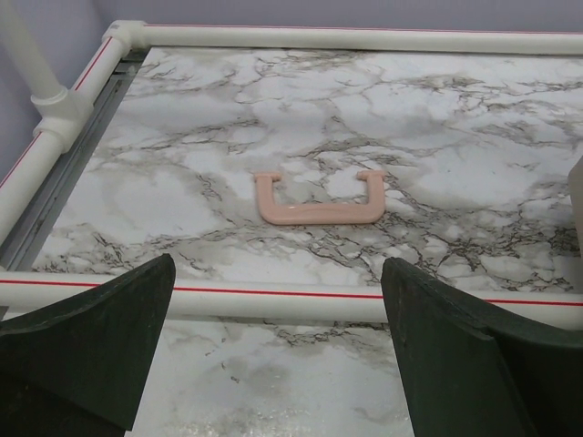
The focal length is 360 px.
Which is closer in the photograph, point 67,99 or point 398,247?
point 398,247

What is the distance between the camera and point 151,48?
18.97 inches

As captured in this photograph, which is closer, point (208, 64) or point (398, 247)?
point (398, 247)

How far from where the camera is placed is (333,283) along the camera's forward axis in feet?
0.902

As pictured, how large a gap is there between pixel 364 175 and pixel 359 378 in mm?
181

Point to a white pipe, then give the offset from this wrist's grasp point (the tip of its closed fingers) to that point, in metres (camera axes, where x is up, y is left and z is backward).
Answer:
(274,301), offset (-0.035, 0.007, -0.095)

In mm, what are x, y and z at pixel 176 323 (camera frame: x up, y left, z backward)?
(-72, 85, -255)

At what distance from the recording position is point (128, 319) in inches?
4.25

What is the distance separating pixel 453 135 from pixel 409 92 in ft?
0.272

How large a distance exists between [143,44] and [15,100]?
0.643ft

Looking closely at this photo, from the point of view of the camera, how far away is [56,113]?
0.351 metres

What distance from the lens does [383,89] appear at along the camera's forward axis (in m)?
0.427

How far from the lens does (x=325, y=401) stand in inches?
8.89

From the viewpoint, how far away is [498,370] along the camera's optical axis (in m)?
0.067

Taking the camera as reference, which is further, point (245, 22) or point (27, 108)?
point (245, 22)

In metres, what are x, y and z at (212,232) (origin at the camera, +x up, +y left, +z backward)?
(-0.008, 0.069, -0.303)

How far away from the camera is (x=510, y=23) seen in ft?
1.529

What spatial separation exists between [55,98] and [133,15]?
0.212 meters
